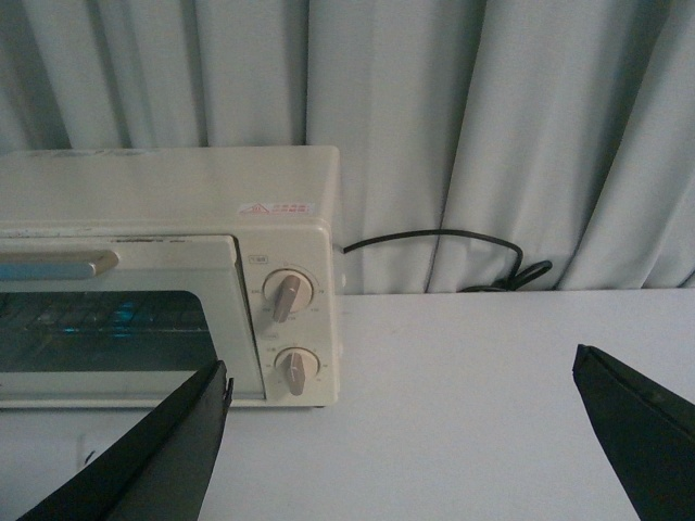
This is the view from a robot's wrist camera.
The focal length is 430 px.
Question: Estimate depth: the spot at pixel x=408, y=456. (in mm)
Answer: 360 mm.

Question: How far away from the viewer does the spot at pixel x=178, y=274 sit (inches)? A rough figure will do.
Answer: 12 in.

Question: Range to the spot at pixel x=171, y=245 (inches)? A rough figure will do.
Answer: 11 in.

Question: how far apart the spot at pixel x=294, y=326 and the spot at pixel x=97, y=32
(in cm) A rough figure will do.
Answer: 34 cm.

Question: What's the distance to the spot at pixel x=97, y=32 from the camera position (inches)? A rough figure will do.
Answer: 16 in.

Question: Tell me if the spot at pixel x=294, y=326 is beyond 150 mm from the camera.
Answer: Yes.

